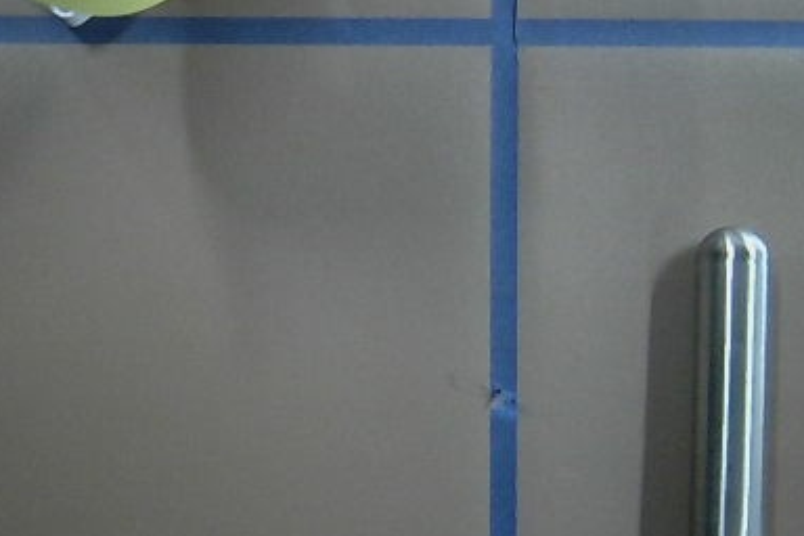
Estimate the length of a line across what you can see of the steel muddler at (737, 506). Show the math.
Physical size ≈ 2.8 cm
Edges: (691, 506), (766, 507)
Size in pixels = √((766 − 691)² + (507 − 506)²) = 75 px
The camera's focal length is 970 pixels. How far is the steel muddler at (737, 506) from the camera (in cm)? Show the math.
Distance from the camera = focal length × physical size ÷ size in pixels = 970 × 2.8 ÷ 75 = 36.2 cm
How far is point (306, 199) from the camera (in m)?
0.35
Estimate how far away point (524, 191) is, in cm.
35.5
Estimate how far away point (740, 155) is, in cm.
35.8
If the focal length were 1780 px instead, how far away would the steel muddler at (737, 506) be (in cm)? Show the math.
Distance from the camera = focal length × physical size ÷ size in pixels = 1780 × 2.8 ÷ 75 = 66.5 cm
